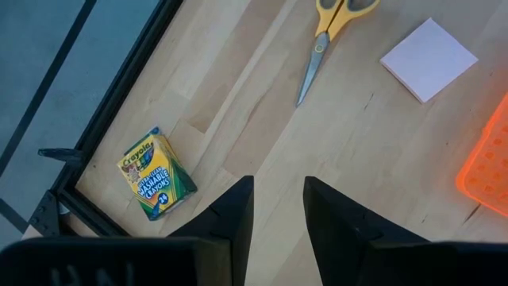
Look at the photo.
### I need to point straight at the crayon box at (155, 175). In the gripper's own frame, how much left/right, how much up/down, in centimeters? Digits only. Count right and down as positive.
-14.7, 10.1

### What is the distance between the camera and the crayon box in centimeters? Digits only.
34.9

